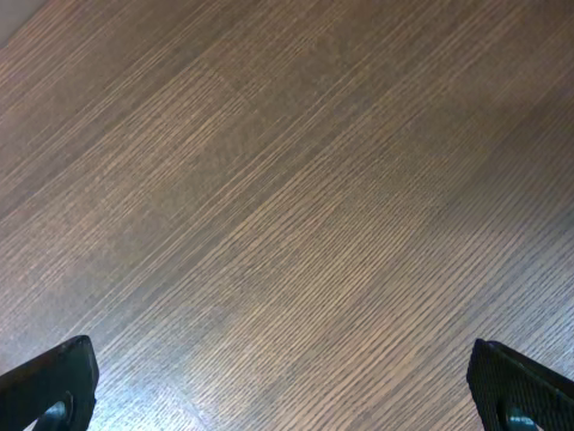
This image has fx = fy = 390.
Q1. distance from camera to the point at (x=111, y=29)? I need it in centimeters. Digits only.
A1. 30.1

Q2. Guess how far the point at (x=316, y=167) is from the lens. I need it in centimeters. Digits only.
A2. 26.3

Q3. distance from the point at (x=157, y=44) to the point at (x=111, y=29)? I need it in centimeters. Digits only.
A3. 4.2

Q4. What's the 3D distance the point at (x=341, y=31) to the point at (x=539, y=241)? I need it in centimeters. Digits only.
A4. 19.4

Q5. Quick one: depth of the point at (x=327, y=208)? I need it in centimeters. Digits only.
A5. 25.8

